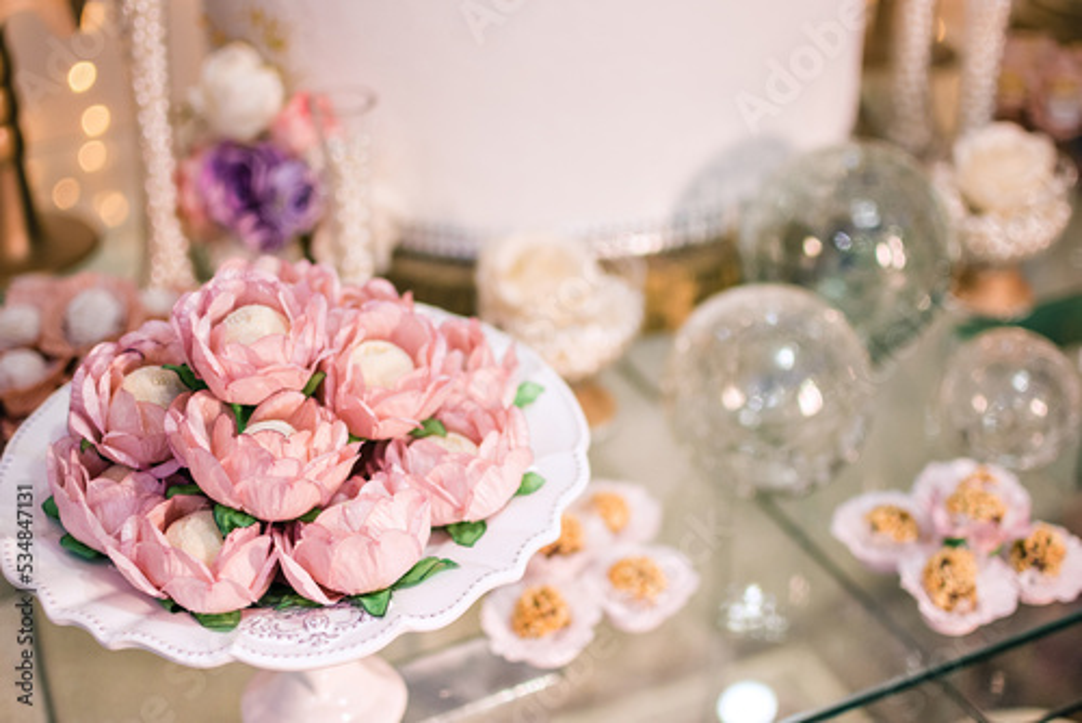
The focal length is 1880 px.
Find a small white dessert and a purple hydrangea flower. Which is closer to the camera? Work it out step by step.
Small white dessert: pixel (252, 325), depth ≈ 80.3 cm
Purple hydrangea flower: pixel (260, 193), depth ≈ 115.0 cm
Comparison: 80.3 < 115.0
Answer: small white dessert
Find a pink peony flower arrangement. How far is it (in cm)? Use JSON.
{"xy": [288, 444], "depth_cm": 78.1}
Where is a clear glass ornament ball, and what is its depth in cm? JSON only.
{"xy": [855, 239], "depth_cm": 113.4}
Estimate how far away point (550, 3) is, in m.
1.114
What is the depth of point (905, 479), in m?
1.111
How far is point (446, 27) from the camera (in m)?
1.122
